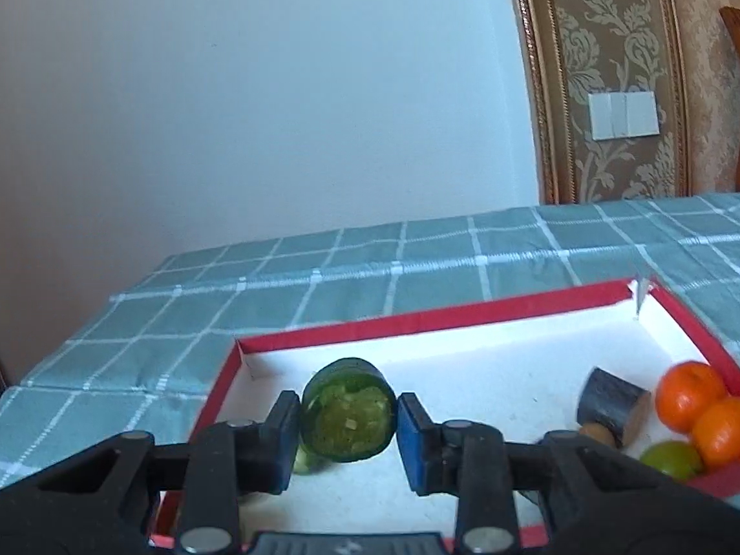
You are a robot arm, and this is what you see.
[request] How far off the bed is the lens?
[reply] 19.6 centimetres
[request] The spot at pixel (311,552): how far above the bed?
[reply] 14.1 centimetres
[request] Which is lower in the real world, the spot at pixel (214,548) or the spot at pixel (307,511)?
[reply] the spot at pixel (307,511)
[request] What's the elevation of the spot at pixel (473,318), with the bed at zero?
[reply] 2.6 centimetres
